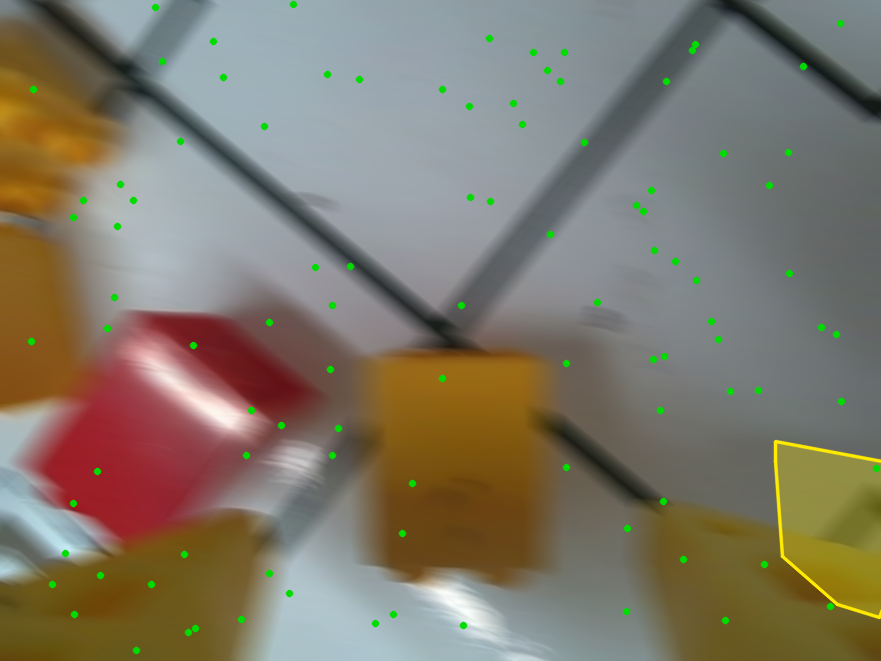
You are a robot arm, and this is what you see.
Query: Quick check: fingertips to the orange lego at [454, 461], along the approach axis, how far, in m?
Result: 0.011m
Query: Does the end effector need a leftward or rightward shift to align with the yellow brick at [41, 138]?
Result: Left
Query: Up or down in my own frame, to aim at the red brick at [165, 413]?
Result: Up
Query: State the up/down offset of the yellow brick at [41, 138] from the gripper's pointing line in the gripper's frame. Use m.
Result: 0.059m up
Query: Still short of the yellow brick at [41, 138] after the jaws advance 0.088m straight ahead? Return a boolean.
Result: False
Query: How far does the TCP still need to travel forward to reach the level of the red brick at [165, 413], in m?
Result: 0.015m
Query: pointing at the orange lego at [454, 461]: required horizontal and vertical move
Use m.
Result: 0.001m to the right; 0.008m up
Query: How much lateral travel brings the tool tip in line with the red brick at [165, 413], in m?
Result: 0.053m to the left
